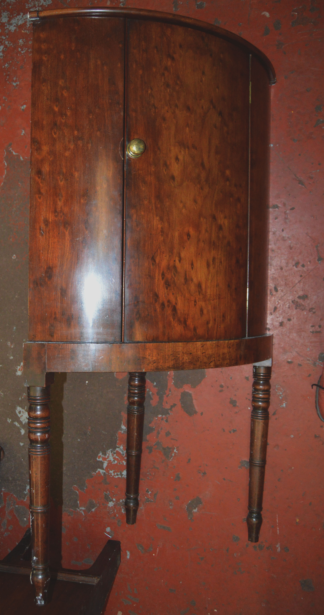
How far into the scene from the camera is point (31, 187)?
78 cm

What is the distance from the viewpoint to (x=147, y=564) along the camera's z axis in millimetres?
1333

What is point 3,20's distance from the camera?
140 centimetres

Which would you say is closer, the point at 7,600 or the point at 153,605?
the point at 7,600

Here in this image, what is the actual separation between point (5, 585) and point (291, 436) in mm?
993

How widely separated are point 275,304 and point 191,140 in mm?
676

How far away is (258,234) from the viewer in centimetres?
95

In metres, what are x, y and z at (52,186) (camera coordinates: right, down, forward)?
(-0.23, -0.25, 0.77)

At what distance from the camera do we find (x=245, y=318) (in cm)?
90

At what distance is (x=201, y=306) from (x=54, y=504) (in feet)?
3.46

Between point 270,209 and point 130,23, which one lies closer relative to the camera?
point 130,23

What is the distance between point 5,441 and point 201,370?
2.61ft

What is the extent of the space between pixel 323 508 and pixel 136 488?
639 mm

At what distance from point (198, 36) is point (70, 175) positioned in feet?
1.43

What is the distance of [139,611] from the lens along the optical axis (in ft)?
4.38

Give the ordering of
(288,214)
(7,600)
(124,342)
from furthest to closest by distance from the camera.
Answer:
(288,214) → (7,600) → (124,342)

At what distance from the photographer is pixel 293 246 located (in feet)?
4.16

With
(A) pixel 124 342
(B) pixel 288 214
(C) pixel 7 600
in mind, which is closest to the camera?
(A) pixel 124 342

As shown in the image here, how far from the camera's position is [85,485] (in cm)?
138

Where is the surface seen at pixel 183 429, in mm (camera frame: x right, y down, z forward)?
(77, 441, 1326)

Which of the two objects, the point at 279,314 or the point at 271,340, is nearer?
the point at 271,340

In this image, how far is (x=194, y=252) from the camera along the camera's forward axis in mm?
806

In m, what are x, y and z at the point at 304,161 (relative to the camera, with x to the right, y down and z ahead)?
(0.49, -0.50, 1.26)
